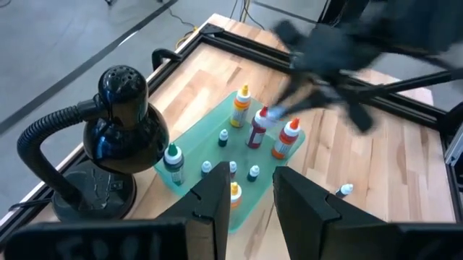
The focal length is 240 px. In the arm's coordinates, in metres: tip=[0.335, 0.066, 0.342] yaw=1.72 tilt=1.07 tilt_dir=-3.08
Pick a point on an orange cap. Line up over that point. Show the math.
Orange cap: pixel (294, 123)
Where the gripper would land: below the image
Gap right in the image ~ 0.134 m
Gap up in the image ~ 0.241 m
Image right, in the arm's axes = (cos(yaw), sin(yaw)) = (cos(1.72), sin(1.72)) = (-0.149, 0.989)
Image up, in the arm's axes = (-sin(yaw), cos(yaw)) = (-0.989, -0.149)
Move = gap right * image right + gap up * image up = 0.134 * (-0.149, 0.989) + 0.241 * (-0.989, -0.149) = (-0.258, 0.097) m
Goal = tip + move = (0.335, 0.066) + (-0.258, 0.097) = (0.077, 0.163) m
Length of the move = sqrt((-0.258)**2 + 0.097**2) = 0.276 m
Lined up to begin with (within 0.02 m)? 0.276 >= 0.02, so no
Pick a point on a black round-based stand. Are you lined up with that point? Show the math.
Black round-based stand: pixel (106, 188)
Where the gripper would land: below the image
Gap right in the image ~ -0.184 m
Gap up in the image ~ 0.130 m
Image right, in the arm's axes = (cos(yaw), sin(yaw)) = (cos(1.72), sin(1.72)) = (-0.149, 0.989)
Image up, in the arm's axes = (-sin(yaw), cos(yaw)) = (-0.989, -0.149)
Move = gap right * image right + gap up * image up = -0.184 * (-0.149, 0.989) + 0.130 * (-0.989, -0.149) = (-0.101, -0.201) m
Goal = tip + move = (0.335, 0.066) + (-0.101, -0.201) = (0.234, -0.135) m
Length of the move = sqrt((-0.101)**2 + (-0.201)**2) = 0.225 m
Lined up (within 0.02 m)? 0.225 >= 0.02, so no
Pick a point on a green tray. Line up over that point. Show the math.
Green tray: pixel (197, 143)
Where the gripper would land: below the image
Gap right in the image ~ -0.043 m
Gap up in the image ~ 0.256 m
Image right, in the arm's axes = (cos(yaw), sin(yaw)) = (cos(1.72), sin(1.72)) = (-0.149, 0.989)
Image up, in the arm's axes = (-sin(yaw), cos(yaw)) = (-0.989, -0.149)
Move = gap right * image right + gap up * image up = -0.043 * (-0.149, 0.989) + 0.256 * (-0.989, -0.149) = (-0.247, -0.081) m
Goal = tip + move = (0.335, 0.066) + (-0.247, -0.081) = (0.088, -0.015) m
Length of the move = sqrt((-0.247)**2 + (-0.081)**2) = 0.260 m
Lined up to begin with (within 0.02 m)? 0.260 >= 0.02, so no
